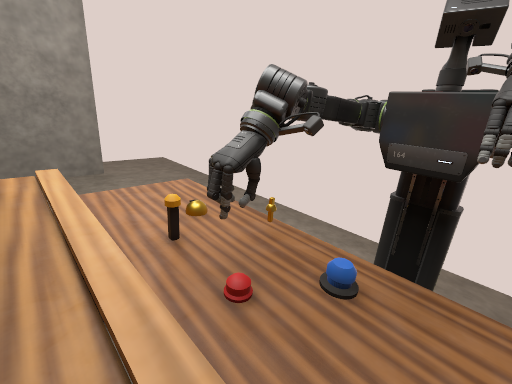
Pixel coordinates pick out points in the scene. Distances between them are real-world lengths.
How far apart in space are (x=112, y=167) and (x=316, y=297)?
15.846ft

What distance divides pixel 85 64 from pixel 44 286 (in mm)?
4246

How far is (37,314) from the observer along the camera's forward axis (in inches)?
12.21

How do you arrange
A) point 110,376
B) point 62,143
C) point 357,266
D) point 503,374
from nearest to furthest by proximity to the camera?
point 110,376 < point 503,374 < point 357,266 < point 62,143

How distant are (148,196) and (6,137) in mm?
3685

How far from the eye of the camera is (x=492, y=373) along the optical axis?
0.332m

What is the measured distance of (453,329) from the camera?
15.66 inches

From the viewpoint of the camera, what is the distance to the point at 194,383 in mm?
232

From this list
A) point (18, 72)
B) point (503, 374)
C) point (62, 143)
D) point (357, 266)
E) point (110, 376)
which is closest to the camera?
point (110, 376)

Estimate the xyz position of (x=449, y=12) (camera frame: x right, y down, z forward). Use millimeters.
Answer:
(464, -431, 595)

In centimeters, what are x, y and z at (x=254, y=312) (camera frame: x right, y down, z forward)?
(-0.2, 19.6, 40.2)

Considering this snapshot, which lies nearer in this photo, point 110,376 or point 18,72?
point 110,376

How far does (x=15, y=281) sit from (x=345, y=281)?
51.8cm

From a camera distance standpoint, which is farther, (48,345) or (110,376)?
(48,345)

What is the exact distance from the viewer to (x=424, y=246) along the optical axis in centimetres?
91.4

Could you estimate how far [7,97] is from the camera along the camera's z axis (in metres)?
3.061

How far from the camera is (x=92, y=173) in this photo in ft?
12.876

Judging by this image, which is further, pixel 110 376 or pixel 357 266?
pixel 357 266

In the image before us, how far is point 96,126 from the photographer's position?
3.790 m

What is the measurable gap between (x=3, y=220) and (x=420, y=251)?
48.47 inches

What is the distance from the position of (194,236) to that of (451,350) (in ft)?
1.718

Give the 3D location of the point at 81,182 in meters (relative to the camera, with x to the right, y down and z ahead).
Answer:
(-2.488, -0.135, 3.533)

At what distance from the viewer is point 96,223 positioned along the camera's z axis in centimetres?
51.4
